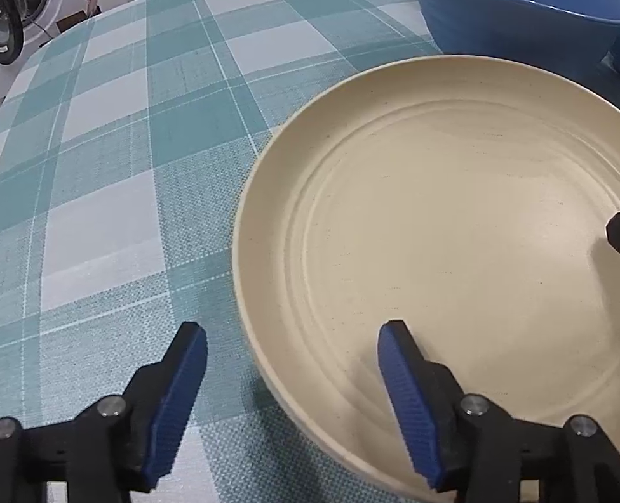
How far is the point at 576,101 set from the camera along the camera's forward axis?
5.96 inches

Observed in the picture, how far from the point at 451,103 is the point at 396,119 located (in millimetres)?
33

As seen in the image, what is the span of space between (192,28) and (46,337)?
12.51 inches

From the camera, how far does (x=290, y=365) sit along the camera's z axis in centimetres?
11.6

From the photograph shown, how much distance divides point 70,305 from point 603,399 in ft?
0.769

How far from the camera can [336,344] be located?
0.132m

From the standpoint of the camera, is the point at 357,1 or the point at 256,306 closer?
the point at 256,306

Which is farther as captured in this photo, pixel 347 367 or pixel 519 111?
pixel 519 111

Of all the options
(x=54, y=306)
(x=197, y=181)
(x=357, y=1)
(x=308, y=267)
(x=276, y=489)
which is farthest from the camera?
(x=357, y=1)

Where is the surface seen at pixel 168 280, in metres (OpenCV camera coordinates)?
(-0.065, 0.014, 0.172)

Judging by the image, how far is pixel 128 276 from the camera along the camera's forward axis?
0.175 meters

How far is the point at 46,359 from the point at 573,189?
26.4cm

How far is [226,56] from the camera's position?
284 millimetres

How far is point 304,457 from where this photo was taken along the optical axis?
12.6cm

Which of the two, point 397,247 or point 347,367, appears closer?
point 347,367

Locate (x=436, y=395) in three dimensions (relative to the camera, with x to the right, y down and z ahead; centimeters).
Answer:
(2.9, 3.3, 8.1)

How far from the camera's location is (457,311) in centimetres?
13.5

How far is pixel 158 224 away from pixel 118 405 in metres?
0.133

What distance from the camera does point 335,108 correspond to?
0.173m

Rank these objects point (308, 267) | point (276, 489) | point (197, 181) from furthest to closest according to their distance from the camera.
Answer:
point (197, 181)
point (308, 267)
point (276, 489)

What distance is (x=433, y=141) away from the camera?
0.176m

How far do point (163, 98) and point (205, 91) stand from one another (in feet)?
0.111

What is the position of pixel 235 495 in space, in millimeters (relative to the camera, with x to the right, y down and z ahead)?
(-26, 89, 119)
